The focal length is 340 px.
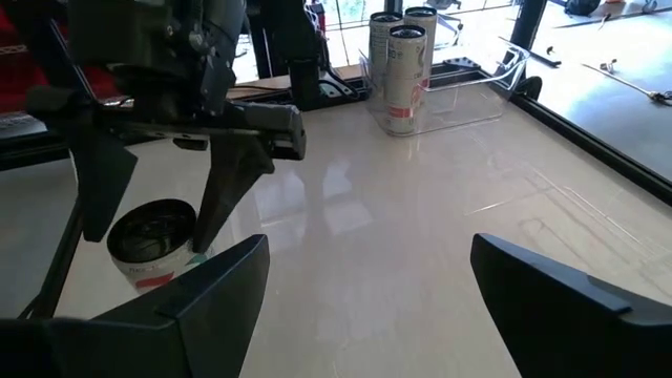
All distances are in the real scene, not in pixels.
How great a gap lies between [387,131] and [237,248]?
517 mm

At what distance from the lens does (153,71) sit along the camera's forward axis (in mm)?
184

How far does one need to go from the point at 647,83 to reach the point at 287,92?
299.8 centimetres

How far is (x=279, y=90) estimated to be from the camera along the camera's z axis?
68.9 centimetres

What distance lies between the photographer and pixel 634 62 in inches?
107.89

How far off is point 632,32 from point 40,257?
4611 mm

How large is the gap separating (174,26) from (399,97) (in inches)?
15.97

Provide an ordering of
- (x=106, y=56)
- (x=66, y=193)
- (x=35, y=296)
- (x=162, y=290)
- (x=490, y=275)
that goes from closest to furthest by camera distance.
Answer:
1. (x=162, y=290)
2. (x=490, y=275)
3. (x=106, y=56)
4. (x=35, y=296)
5. (x=66, y=193)

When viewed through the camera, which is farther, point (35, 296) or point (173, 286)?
point (35, 296)

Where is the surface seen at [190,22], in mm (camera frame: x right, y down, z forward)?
(-88, -96, 195)

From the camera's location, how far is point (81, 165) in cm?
22.3

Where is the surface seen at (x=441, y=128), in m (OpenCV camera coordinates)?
(0.173, -0.106, 0.593)

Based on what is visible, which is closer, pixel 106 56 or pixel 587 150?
pixel 106 56

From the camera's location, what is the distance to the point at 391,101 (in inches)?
21.76

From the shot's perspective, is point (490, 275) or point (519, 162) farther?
point (519, 162)

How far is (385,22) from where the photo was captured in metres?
0.52

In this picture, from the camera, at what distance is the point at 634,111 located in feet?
7.11

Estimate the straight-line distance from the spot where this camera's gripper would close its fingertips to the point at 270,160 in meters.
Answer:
0.15

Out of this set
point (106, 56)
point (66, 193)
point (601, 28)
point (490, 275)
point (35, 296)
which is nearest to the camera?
point (490, 275)

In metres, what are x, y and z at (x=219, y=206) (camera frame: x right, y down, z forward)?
(-0.080, 0.011, 0.221)

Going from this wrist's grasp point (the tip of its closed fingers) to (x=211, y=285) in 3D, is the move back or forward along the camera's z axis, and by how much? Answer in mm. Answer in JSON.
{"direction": "back", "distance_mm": 39}

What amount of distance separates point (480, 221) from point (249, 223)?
29.4 cm

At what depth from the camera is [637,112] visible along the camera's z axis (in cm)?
215.4

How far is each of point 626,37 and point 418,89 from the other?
3.89 m

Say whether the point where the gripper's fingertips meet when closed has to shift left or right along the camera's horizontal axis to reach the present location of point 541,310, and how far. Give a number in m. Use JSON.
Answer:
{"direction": "right", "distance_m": 0.033}

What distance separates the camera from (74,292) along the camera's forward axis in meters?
0.37

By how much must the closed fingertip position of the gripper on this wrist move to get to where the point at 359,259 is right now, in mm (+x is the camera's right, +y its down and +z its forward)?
(9, 63, 280)
